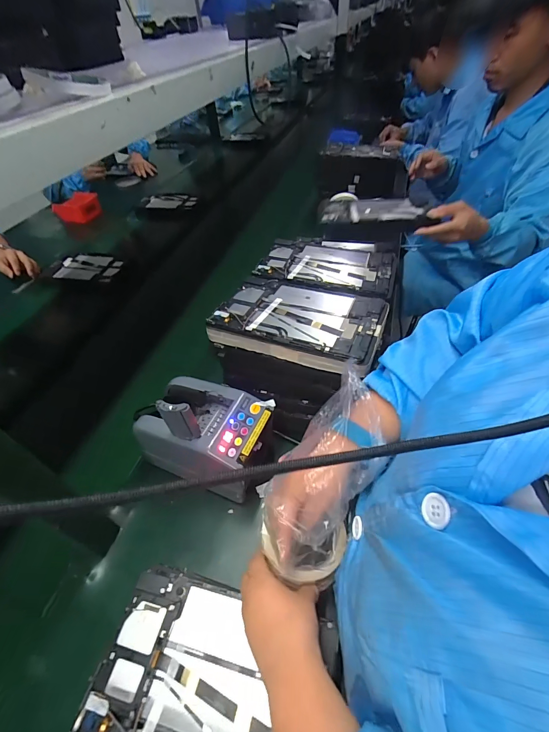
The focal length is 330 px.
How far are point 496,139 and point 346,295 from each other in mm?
768

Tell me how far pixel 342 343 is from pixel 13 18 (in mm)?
643

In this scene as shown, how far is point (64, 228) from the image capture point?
1.341 m

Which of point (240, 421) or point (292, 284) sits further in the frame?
point (292, 284)

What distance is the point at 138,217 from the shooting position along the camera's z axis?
1.295m

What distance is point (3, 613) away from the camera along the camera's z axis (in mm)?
441

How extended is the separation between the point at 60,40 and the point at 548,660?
2.936 feet

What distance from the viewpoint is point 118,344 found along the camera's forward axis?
3.998 feet

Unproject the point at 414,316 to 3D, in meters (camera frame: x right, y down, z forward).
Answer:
(0.540, -0.190, 1.294)

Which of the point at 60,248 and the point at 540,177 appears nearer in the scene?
the point at 540,177

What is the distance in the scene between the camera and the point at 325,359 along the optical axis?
17.38 inches

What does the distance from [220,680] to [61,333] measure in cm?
111.8

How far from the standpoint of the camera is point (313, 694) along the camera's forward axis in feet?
0.802

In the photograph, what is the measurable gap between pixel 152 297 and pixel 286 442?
0.826m

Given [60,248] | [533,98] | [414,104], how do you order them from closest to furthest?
[533,98]
[60,248]
[414,104]

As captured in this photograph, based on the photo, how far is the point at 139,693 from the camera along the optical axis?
332mm

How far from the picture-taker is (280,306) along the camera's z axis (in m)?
0.521

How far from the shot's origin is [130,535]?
1.589 ft

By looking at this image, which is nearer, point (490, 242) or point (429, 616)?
point (429, 616)

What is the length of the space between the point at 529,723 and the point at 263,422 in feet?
1.179

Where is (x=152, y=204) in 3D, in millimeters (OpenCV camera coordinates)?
(-478, -633, 1309)

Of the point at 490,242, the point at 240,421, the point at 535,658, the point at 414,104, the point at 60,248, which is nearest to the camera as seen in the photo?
the point at 535,658

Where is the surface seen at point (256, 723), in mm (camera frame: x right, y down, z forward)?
(-17, 338, 316)
